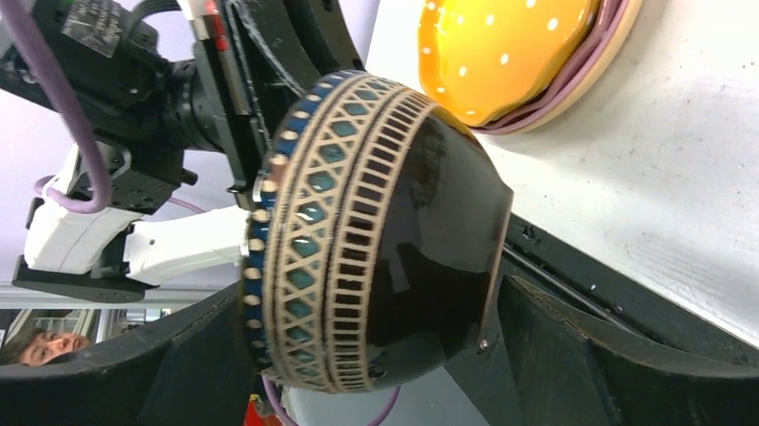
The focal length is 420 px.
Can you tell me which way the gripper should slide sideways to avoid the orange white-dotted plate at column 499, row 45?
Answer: Left
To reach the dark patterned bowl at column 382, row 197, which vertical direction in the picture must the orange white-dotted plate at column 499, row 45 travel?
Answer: Down
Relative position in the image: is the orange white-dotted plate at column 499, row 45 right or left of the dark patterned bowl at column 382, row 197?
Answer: Right
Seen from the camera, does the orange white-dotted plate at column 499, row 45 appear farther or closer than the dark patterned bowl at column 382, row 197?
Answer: Farther
